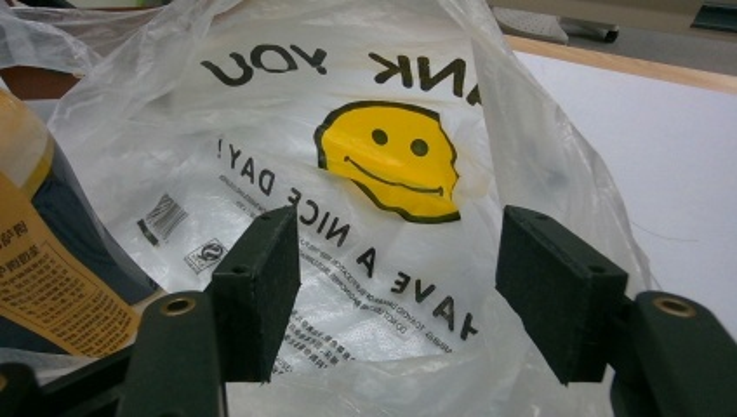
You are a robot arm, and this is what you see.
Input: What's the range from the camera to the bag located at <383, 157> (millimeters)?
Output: 237
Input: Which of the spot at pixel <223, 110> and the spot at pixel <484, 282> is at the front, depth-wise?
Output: spot at pixel <484, 282>
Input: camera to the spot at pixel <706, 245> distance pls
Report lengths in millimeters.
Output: 215
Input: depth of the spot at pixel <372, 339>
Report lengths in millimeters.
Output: 178
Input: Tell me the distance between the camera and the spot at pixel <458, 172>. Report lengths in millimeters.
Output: 222
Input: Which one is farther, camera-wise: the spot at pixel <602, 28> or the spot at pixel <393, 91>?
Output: spot at pixel <602, 28>
